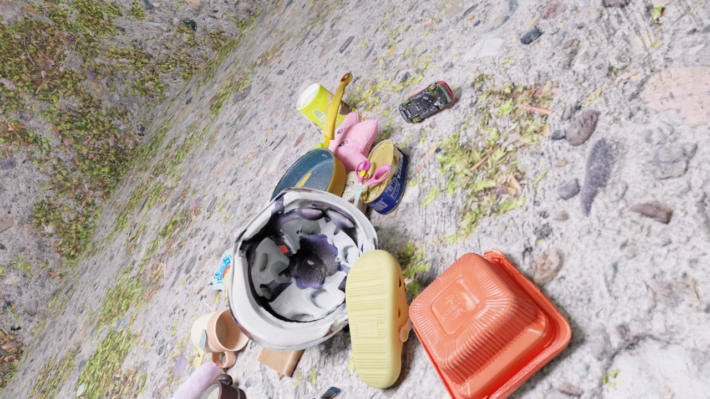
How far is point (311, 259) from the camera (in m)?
0.77
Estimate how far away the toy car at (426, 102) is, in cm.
99.6
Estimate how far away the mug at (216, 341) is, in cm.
103.4
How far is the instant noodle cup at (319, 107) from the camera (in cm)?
123.1
